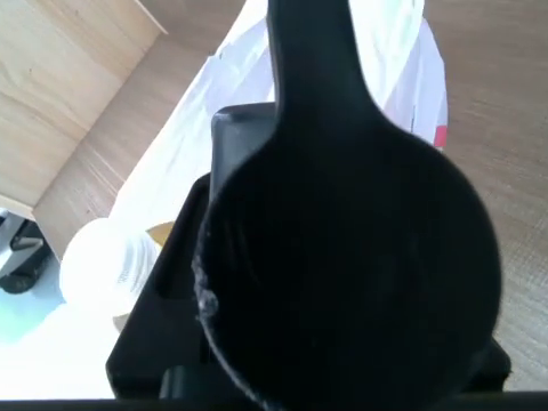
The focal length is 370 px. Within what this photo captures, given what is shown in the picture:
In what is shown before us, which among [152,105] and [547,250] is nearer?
[547,250]

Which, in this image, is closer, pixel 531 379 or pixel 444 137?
pixel 531 379

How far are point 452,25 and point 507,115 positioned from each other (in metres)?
0.108

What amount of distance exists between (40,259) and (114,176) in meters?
1.389

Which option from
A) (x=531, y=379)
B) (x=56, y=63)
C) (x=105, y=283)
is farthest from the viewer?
(x=56, y=63)

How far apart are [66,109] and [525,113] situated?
52.2 centimetres

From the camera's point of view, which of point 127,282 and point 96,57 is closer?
point 127,282

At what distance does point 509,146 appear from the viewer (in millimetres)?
284

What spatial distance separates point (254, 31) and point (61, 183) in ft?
1.295

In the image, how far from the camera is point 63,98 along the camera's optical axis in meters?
0.487

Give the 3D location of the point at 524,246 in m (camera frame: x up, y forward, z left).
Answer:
(-0.026, 0.254, -0.162)

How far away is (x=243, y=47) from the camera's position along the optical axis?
0.271 metres

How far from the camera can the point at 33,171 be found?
0.505 metres

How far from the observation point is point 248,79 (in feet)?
0.937

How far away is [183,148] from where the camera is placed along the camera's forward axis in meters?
0.284

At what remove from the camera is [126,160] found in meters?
0.464

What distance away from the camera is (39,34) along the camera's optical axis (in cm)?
43.3

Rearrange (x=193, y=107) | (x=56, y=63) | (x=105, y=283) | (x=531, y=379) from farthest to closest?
1. (x=56, y=63)
2. (x=193, y=107)
3. (x=531, y=379)
4. (x=105, y=283)

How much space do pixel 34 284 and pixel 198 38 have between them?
4.977ft

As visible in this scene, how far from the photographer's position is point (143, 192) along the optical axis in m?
0.272

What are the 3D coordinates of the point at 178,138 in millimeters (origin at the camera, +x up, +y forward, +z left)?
(51, 281, 73)

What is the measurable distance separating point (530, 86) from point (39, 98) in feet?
1.754

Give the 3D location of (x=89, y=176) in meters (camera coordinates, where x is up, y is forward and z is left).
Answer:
(0.040, 0.486, 0.250)
